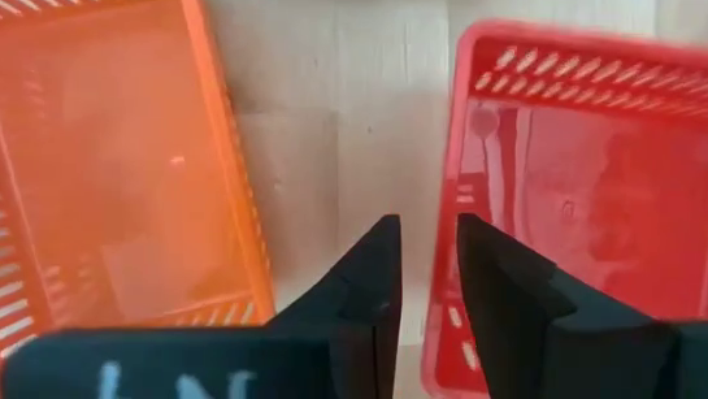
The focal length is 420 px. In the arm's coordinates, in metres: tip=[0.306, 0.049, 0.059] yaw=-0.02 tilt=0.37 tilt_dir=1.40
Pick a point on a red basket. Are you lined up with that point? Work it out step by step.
Red basket: pixel (615, 191)
Spot straight below the gripper: (406, 213)
Error right in the picture ≈ 0.090 m
Error up in the picture ≈ 0.009 m
Picture right, in the arm's axes = (cos(yaw), sin(yaw)) = (cos(-0.02), sin(-0.02)) = (1.000, -0.020)
Picture up, in the arm's axes = (-sin(yaw), cos(yaw)) = (0.020, 1.000)
Move = error right · picture right + error up · picture up = 0.090 · (1.000, -0.020) + 0.009 · (0.020, 1.000) = (0.090, 0.007) m
Goal = tip + move = (0.306, 0.049) + (0.090, 0.007) = (0.396, 0.056) m
Distance to move = √(0.090² + 0.007²) = 0.090 m
Lined up (within 0.02 m)? 0.090 ≥ 0.02, so no
